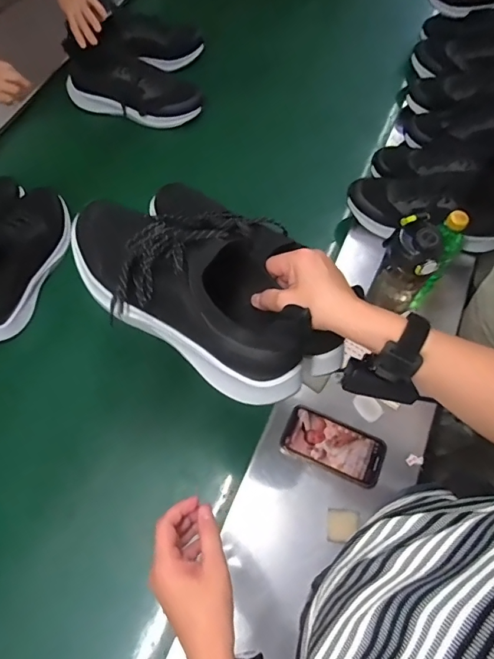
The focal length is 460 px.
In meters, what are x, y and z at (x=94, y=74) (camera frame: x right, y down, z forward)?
(-0.330, -0.551, 0.990)

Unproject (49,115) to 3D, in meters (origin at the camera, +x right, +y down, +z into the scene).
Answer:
(-0.467, -0.505, 1.083)

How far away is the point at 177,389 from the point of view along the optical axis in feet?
2.604

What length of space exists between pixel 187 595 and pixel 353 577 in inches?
5.55

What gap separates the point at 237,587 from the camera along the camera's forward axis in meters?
0.748

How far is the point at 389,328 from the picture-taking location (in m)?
0.405

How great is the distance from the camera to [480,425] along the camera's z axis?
0.402m

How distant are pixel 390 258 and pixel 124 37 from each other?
0.772 metres

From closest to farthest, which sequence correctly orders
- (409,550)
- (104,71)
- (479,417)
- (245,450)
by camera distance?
1. (409,550)
2. (479,417)
3. (245,450)
4. (104,71)

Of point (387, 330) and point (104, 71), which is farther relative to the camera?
point (104, 71)

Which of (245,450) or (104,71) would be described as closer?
(245,450)

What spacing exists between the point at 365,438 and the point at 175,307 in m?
0.407

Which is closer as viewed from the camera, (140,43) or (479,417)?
(479,417)

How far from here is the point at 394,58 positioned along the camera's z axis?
116.2 cm

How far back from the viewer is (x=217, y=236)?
46.4cm

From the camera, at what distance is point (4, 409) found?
769 mm

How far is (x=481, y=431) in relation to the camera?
403 millimetres

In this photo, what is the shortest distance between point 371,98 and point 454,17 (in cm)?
24.4

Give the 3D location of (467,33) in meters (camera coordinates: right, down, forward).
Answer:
(0.523, -0.700, 1.085)

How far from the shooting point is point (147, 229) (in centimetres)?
49.7

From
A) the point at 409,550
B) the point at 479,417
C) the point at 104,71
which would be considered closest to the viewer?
the point at 409,550

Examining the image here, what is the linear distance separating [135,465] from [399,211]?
652 mm

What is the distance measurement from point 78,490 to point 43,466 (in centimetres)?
7.0
